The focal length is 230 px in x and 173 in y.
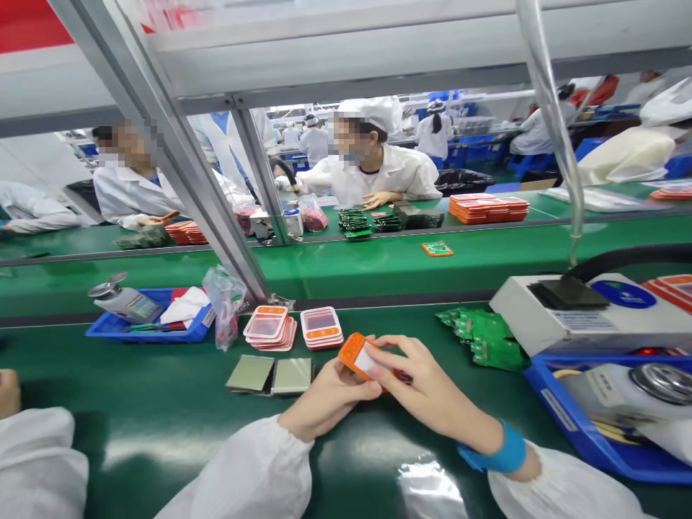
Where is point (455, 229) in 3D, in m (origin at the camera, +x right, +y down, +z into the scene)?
(0.369, -0.135, 0.826)

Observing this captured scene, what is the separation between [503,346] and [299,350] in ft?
1.098

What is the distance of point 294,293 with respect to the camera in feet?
3.107

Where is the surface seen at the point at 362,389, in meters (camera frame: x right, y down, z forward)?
(0.016, 0.185, 0.251)

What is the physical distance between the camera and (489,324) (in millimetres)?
411

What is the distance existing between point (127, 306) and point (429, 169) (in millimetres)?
1096

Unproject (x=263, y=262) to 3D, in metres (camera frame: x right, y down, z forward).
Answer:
(-0.312, 0.014, 0.834)

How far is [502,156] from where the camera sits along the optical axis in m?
4.330

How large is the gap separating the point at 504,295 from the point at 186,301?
0.588m

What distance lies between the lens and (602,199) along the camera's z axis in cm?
93.4

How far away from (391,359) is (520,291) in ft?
0.832

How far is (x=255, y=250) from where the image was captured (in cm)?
81.0

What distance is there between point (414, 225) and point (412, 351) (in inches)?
23.75

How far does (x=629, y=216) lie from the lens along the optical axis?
2.640 ft

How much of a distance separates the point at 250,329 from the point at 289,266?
476 millimetres

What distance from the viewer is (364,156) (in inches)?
32.98

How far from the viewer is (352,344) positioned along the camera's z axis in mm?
294

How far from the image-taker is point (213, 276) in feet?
1.161
